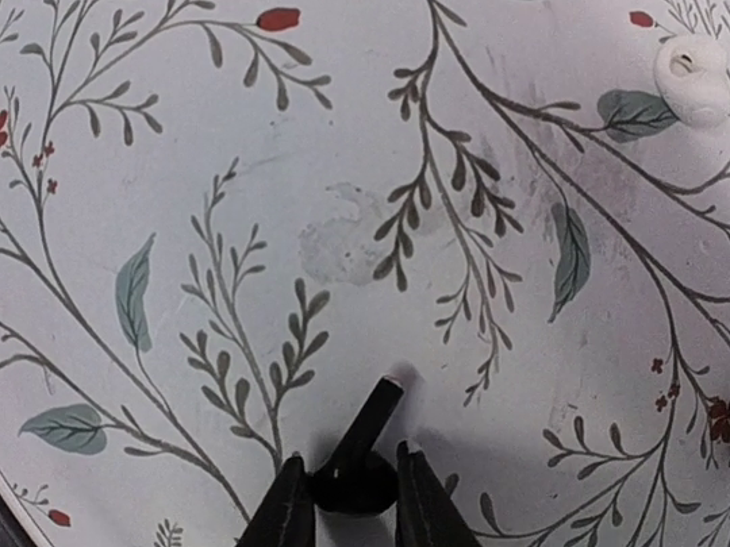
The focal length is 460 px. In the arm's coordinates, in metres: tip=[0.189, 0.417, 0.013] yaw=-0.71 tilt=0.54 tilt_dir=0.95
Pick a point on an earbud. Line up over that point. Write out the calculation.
Earbud: pixel (375, 416)
Where the gripper would land: (354, 470)
Offset right in the picture ≈ 0.005 m
Offset up in the picture ≈ 0.014 m
Picture right, in the arm's axes = (cos(yaw), sin(yaw)) = (cos(-0.71), sin(-0.71)) = (0.758, -0.652)
Picture up, in the arm's axes = (-sin(yaw), cos(yaw)) = (0.652, 0.758)
Move = offset right × picture right + offset up × picture up = 0.005 × (0.758, -0.652) + 0.014 × (0.652, 0.758) = (0.013, 0.007) m
Goal = tip + move = (0.189, 0.417) + (0.013, 0.007) = (0.202, 0.424) m
Length of the move = √(0.013² + 0.007²) = 0.015 m
Lined up already (within 0.02 m)? 0.015 < 0.02, so yes
